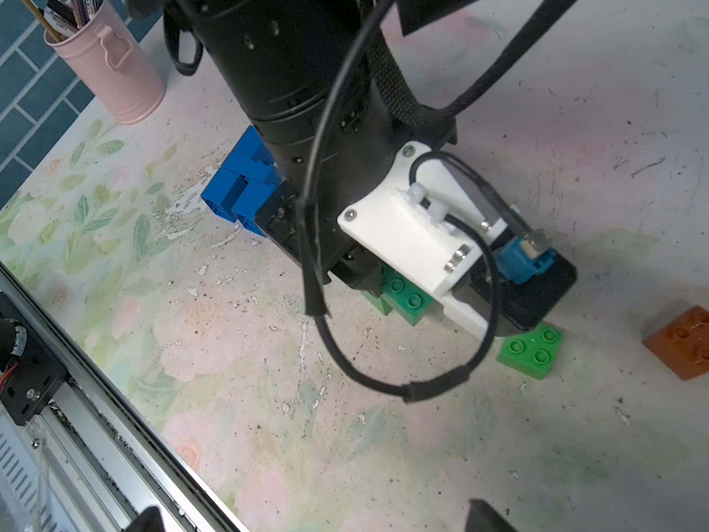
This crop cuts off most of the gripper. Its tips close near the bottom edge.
### Is the square green brick at (528, 352) on the left or right of the gripper as seen in the photo?
Measured against the claw, the square green brick at (528, 352) lies right.

### How much left-right adjustment before the fingers are lined up with the orange brick at (697, 341), in meters?
The arm's lateral step to align the jaws with the orange brick at (697, 341) is 0.242 metres right.

